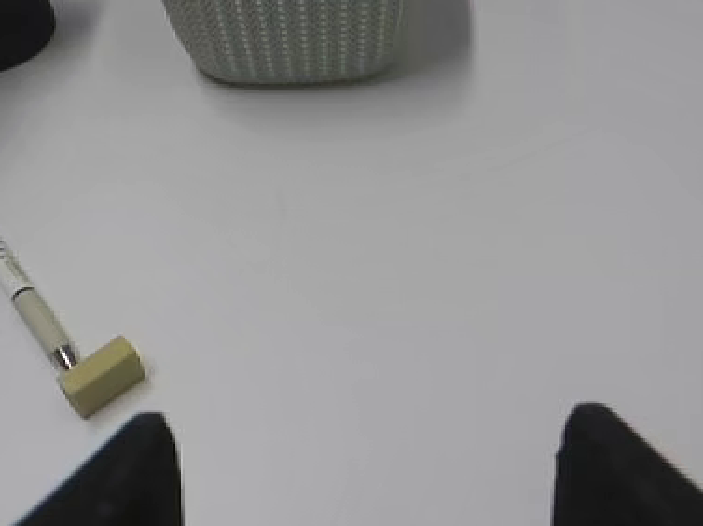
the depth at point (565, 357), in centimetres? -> 39.2
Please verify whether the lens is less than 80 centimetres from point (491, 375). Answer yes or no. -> yes
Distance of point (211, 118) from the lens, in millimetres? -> 491
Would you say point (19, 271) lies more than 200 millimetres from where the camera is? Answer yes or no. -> yes
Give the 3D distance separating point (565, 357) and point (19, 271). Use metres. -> 0.247
